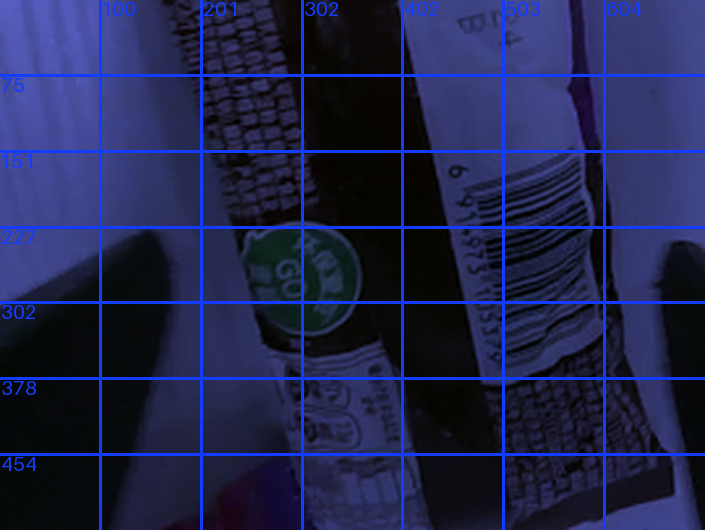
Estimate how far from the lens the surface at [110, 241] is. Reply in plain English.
The depth at the surface at [110, 241] is 0.156 m.

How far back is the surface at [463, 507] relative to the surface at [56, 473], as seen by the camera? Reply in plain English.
Along the optical axis, the surface at [463, 507] is offset behind the surface at [56, 473] by 0.040 m.

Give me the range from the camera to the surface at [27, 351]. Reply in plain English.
The distance from the camera to the surface at [27, 351] is 0.105 m.

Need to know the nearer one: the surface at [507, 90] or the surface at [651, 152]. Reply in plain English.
From the camera's viewpoint, the closer of the surface at [507, 90] and the surface at [651, 152] is the surface at [507, 90].

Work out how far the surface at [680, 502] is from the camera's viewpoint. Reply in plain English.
The camera sees the surface at [680, 502] at a depth of 0.176 m.

